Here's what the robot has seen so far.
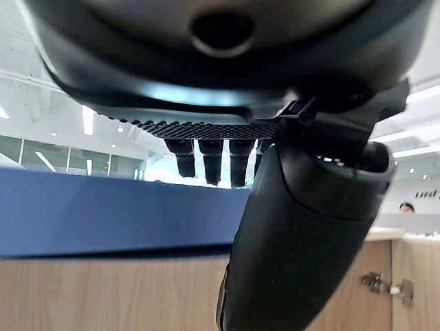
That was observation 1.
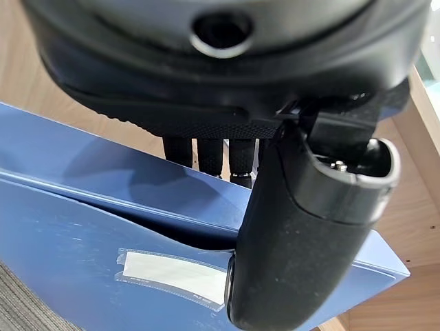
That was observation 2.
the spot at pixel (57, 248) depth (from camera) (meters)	0.11
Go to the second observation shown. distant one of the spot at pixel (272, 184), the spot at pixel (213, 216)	spot at pixel (213, 216)
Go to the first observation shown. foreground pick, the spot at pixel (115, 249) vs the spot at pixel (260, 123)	spot at pixel (260, 123)
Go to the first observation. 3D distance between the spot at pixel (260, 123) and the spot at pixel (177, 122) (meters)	0.03
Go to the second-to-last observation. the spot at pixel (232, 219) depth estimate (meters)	0.12
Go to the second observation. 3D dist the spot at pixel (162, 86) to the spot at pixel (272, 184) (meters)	0.04
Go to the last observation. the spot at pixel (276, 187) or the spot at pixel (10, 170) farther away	spot at pixel (10, 170)
